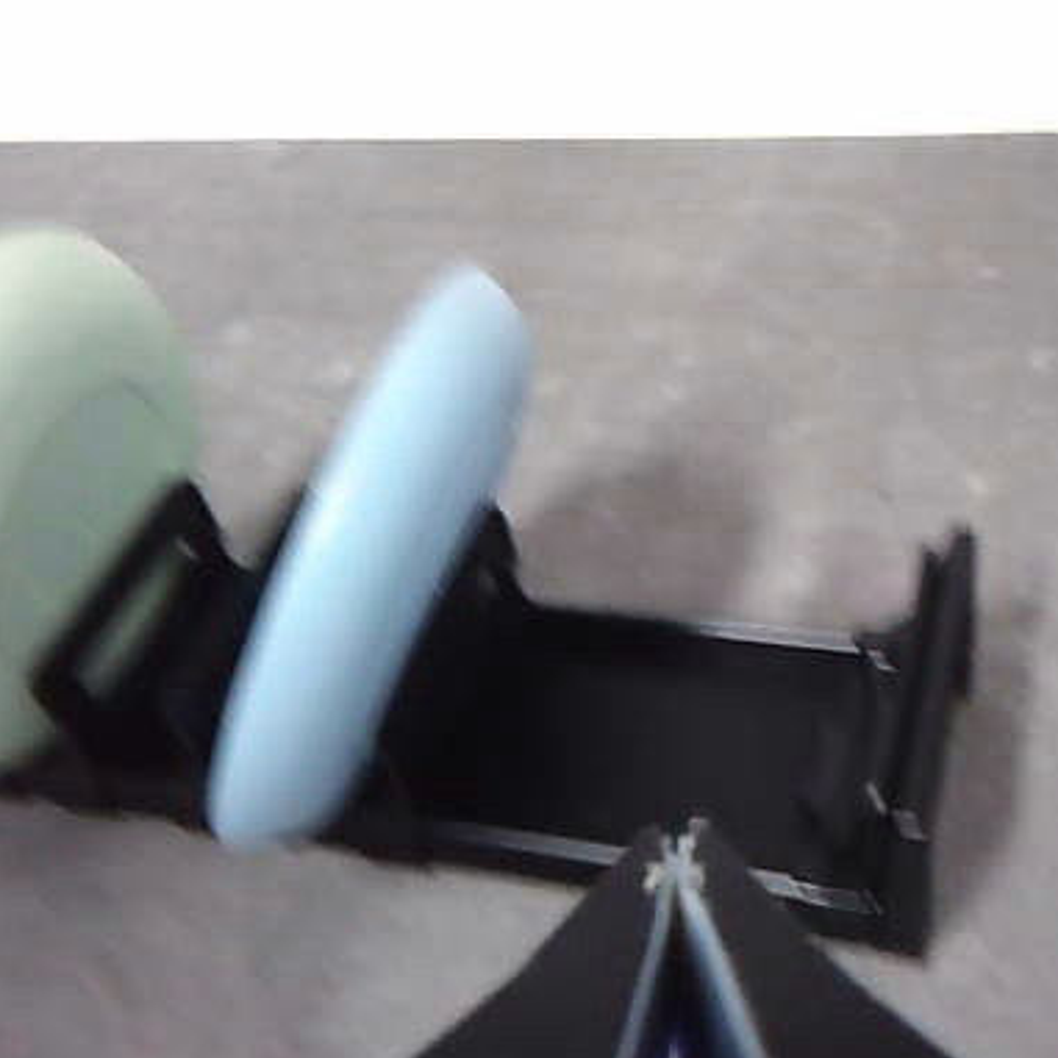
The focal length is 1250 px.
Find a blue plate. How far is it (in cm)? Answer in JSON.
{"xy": [392, 509], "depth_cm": 32.4}
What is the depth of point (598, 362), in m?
0.633
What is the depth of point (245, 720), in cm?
32.8
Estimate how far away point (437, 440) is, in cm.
33.3
